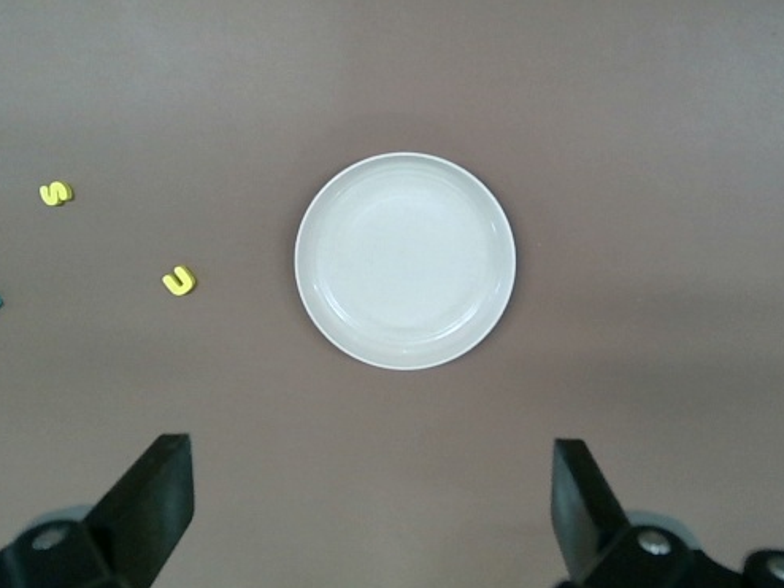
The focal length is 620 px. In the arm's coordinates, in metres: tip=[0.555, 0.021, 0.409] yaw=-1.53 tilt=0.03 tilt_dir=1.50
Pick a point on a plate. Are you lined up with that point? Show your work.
Plate: pixel (405, 253)
Spot straight below the gripper: (415, 242)
Error right in the picture ≈ -0.009 m
Error up in the picture ≈ -0.010 m
Picture right, in the arm's axes = (cos(yaw), sin(yaw)) = (cos(-1.53), sin(-1.53)) = (0.041, -0.999)
Picture up, in the arm's axes = (-sin(yaw), cos(yaw)) = (0.999, 0.041)
Move = error right · picture right + error up · picture up = -0.009 · (0.041, -0.999) + (-0.010) · (0.999, 0.041) = (-0.010, 0.009) m
Goal = tip + move = (0.555, 0.021) + (-0.010, 0.009) = (0.545, 0.030) m
Length of the move = √((-0.010)² + 0.009²) = 0.013 m
Lined up (within 0.02 m)? 0.013 < 0.02, so yes
